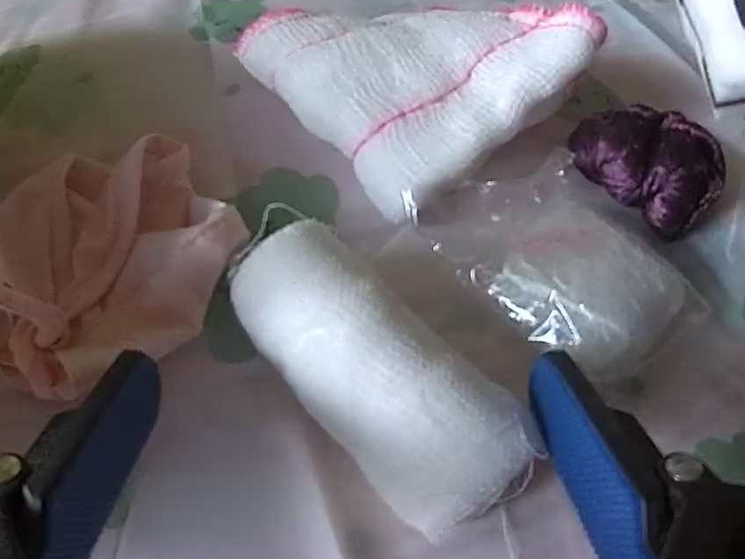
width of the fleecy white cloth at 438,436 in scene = 3.2 cm
